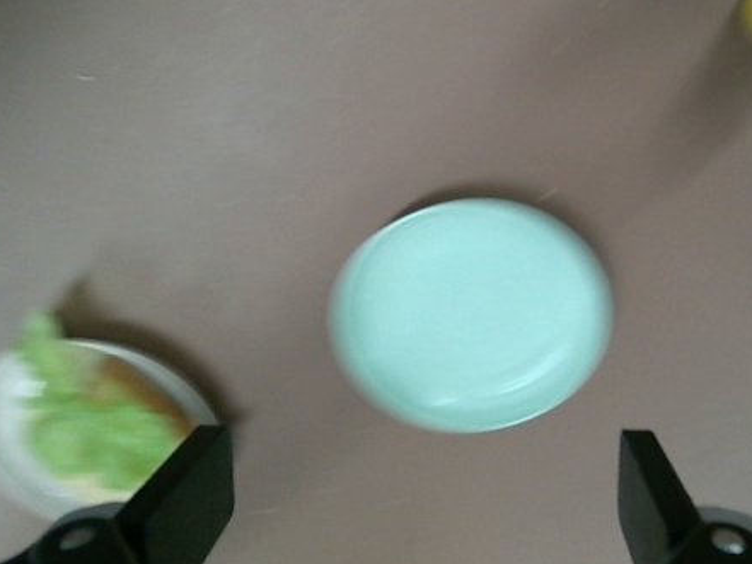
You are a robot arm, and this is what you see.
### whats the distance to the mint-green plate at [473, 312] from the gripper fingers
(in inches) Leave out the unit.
13.7

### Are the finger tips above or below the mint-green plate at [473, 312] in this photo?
below

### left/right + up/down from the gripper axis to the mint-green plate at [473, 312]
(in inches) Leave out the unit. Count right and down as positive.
[0.4, 2.5]

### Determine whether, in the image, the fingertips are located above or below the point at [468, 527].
above

